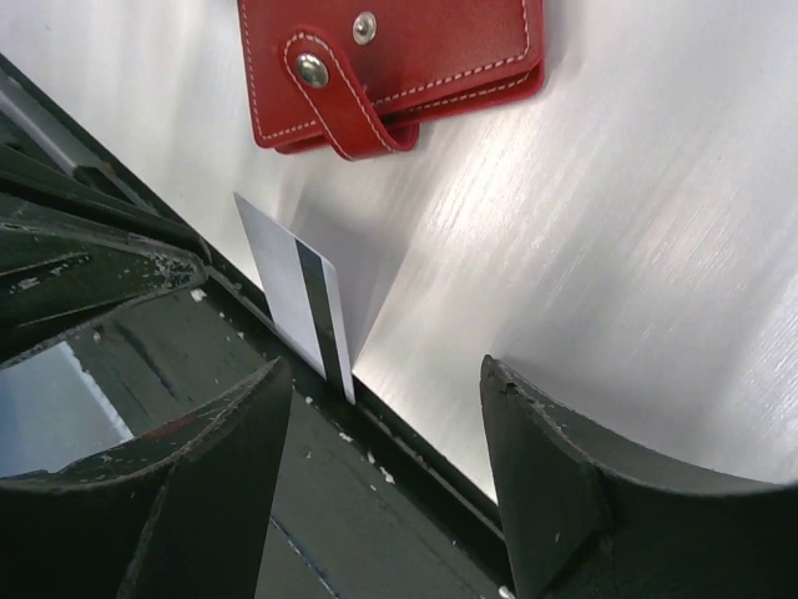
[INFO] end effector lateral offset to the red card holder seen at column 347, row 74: 10 mm left
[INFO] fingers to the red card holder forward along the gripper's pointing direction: 48 mm
